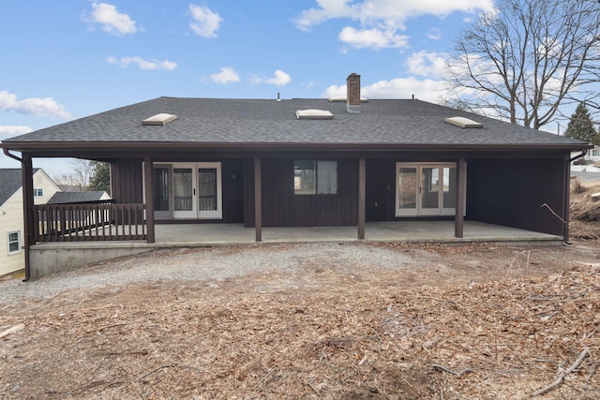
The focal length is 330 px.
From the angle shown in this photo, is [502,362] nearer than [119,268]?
Yes

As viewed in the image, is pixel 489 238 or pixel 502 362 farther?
pixel 489 238

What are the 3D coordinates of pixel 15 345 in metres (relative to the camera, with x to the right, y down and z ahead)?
(-2.61, 1.33, 3.05)

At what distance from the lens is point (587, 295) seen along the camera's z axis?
10.2 ft

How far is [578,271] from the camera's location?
13.0 feet

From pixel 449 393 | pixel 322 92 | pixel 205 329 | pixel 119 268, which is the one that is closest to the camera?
pixel 449 393

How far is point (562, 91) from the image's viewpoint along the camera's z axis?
16594 mm

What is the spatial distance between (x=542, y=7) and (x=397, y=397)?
70.6 ft

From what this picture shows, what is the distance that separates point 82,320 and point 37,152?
522 centimetres

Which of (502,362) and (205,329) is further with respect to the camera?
(205,329)

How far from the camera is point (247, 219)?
9695 millimetres

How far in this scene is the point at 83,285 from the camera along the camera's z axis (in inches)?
210

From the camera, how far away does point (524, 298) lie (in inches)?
136

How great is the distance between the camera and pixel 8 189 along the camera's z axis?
55.7 feet

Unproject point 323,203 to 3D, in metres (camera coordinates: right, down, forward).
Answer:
(0.71, 0.11, 9.81)

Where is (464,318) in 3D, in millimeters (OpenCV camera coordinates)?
(1573, 1138, 3178)

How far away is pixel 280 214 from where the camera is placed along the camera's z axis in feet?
32.0

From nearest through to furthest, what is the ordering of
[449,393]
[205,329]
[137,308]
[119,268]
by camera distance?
1. [449,393]
2. [205,329]
3. [137,308]
4. [119,268]

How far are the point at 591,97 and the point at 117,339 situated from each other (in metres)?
16.5

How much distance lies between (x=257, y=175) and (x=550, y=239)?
7.24m

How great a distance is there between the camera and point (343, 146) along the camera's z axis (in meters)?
7.45

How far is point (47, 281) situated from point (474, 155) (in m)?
9.37

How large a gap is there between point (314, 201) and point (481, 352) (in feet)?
24.1
